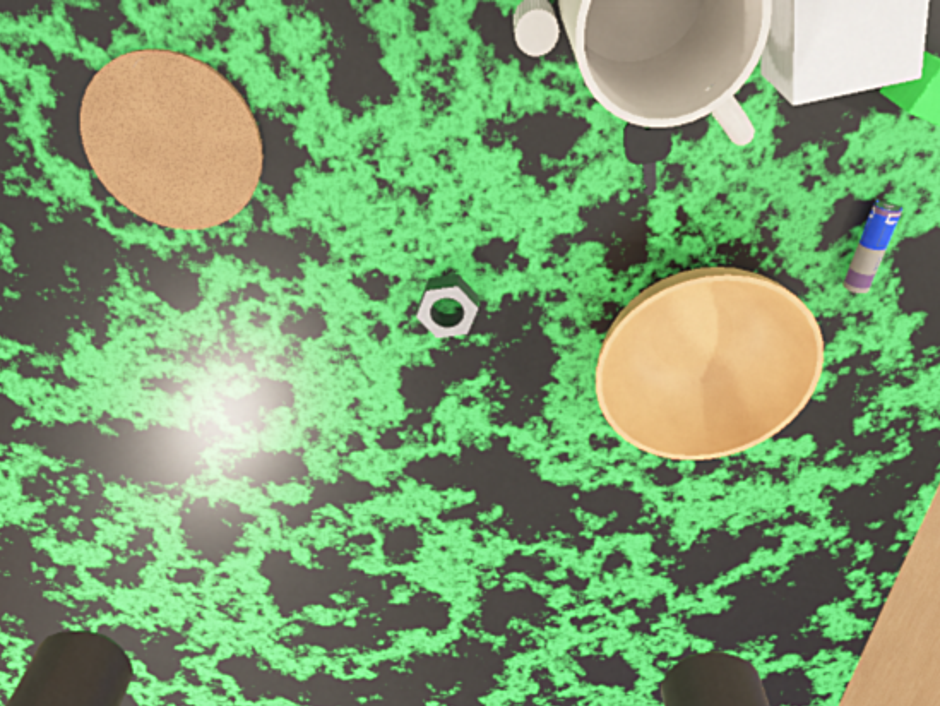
Relative to the jaws, the side-to-side position of the bowl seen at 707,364 is 0.158 m to the right.
Looking down the gripper's axis, the fingertips are behind the mug by 0.349 m.
The side offset from the fingertips to the coaster seen at 172,139 works out to 0.156 m to the left.
